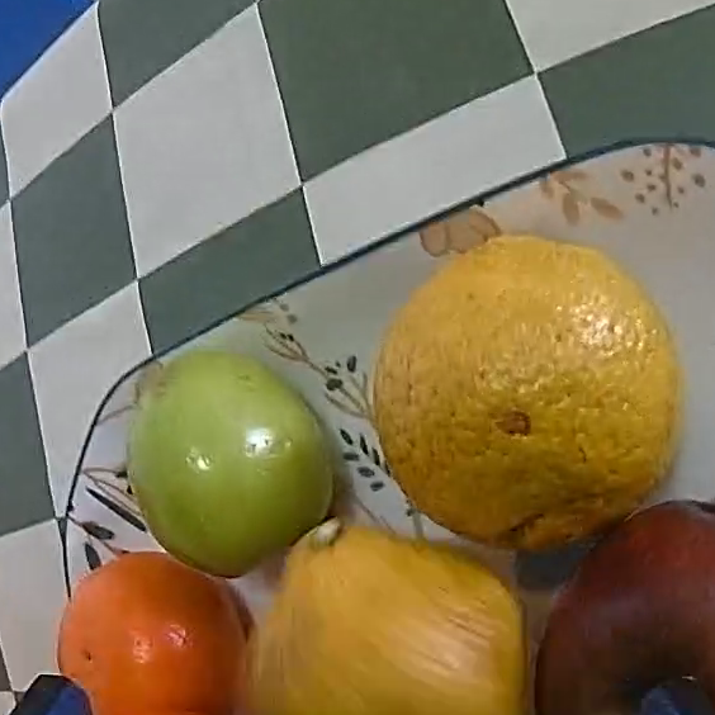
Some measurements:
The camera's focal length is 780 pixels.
After releasing the yellow citrus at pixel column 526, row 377, which way in the camera image should the wrist move to get to the green apple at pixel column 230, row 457, left or right?
Answer:
left
Were the yellow citrus swapped with the green apple, would the yellow citrus move toward the left side of the frame?
Answer:
yes
